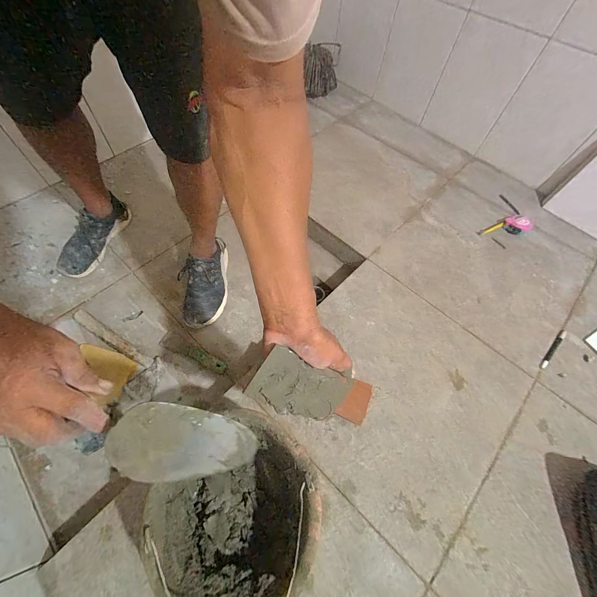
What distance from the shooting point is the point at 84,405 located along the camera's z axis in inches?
10.51

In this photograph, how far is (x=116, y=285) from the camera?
2.628ft

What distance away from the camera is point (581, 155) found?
0.817 metres

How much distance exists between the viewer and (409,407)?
624 millimetres

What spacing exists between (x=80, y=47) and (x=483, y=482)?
1134mm

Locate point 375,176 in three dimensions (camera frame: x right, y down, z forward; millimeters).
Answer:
(251, -405, 965)

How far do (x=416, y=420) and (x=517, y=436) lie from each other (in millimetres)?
209

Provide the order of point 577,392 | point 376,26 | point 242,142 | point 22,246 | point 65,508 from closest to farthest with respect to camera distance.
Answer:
point 242,142 < point 65,508 < point 577,392 < point 22,246 < point 376,26

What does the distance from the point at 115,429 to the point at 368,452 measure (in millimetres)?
483

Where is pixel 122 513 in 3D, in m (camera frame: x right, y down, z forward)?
(-0.315, 0.383, 0.491)

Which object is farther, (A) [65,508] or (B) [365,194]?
(B) [365,194]

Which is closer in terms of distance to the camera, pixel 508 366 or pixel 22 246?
pixel 508 366

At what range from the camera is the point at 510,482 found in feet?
1.888

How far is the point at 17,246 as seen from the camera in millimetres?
802

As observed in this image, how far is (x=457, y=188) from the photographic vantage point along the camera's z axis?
0.972 metres

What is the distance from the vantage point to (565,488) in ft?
1.823

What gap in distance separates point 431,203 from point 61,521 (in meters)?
1.188

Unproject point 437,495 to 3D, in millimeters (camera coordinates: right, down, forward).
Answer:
(261, 372, 548)

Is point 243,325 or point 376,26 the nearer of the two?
point 243,325

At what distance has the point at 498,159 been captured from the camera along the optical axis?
104.5cm

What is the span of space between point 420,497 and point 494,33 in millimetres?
1184

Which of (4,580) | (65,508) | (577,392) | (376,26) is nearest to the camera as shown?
(4,580)

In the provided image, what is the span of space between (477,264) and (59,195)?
4.227 feet
